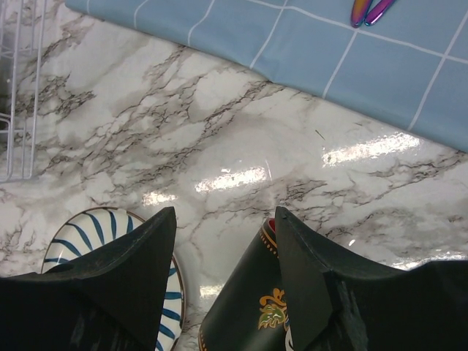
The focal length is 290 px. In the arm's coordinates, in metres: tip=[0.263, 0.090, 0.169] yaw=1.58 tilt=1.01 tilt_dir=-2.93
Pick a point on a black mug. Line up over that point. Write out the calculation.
Black mug: pixel (248, 307)
Where the gripper would land: (277, 210)
Error right in the image ≈ -0.005 m
Error up in the image ≈ -0.066 m
Image right, in the arm's axes = (cos(yaw), sin(yaw)) = (cos(1.58), sin(1.58)) = (-0.009, 1.000)
Image up, in the arm's axes = (-sin(yaw), cos(yaw)) = (-1.000, -0.009)
Move = error right × image right + error up × image up = -0.005 × (-0.009, 1.000) + (-0.066) × (-1.000, -0.009) = (0.066, -0.004) m
Goal = tip + move = (0.263, 0.090) + (0.066, -0.004) = (0.329, 0.086) m
Distance to move = √(0.066² + (-0.004)²) = 0.066 m
Lined up already (within 0.02 m)? 0.066 ≥ 0.02, so no
